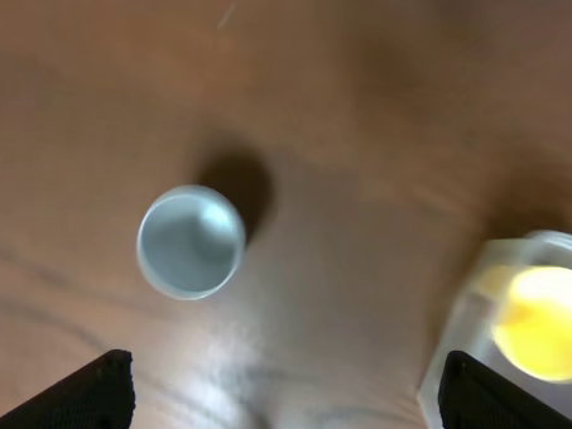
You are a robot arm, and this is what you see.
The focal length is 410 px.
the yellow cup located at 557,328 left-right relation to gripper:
Right.
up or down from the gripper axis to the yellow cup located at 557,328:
Down.
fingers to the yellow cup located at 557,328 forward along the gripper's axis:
6 inches.
